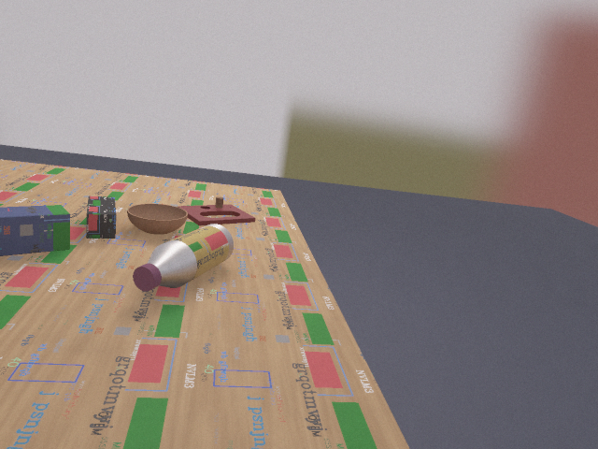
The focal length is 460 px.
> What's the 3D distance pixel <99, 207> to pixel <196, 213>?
19 cm
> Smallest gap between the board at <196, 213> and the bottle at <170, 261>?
15 cm
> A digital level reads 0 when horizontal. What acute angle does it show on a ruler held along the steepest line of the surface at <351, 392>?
0°
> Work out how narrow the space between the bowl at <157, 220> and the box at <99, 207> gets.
2 cm
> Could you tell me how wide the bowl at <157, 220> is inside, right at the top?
9 cm
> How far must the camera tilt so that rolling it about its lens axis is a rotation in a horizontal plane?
74°
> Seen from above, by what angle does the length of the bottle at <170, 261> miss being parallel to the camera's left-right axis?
70°
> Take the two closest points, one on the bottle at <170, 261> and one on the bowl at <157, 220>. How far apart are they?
8 cm
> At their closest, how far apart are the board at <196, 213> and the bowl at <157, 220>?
4 cm
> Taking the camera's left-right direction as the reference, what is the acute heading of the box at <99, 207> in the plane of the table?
68°
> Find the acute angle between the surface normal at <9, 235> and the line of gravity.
90°
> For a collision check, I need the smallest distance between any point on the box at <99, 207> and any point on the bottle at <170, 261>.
13 cm
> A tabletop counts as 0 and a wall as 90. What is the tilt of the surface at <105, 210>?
1°
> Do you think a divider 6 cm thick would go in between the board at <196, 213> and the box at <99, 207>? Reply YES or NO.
YES
